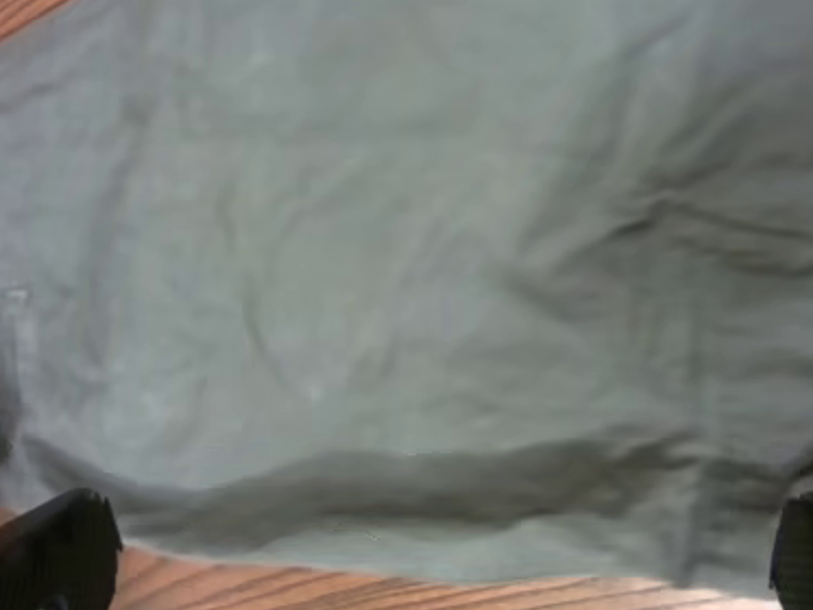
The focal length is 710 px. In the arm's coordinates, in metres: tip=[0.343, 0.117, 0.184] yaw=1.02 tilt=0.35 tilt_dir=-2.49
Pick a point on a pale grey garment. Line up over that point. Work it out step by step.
Pale grey garment: pixel (371, 229)
Spot straight below the gripper: (609, 217)
Error right in the image ≈ -0.100 m
Error up in the image ≈ -0.013 m
Image right, in the arm's axes = (cos(yaw), sin(yaw)) = (cos(1.02), sin(1.02)) = (0.523, 0.852)
Image up, in the arm's axes = (-sin(yaw), cos(yaw)) = (-0.852, 0.523)
Move = error right × image right + error up × image up = -0.100 × (0.523, 0.852) + (-0.013) × (-0.852, 0.523) = (-0.041, -0.092) m
Target = tip + move = (0.343, 0.117) + (-0.041, -0.092) = (0.302, 0.025) m
Length of the move = √((-0.041)² + (-0.092)²) = 0.101 m
Already lined up (within 0.02 m)? 0.101 ≥ 0.02, so no
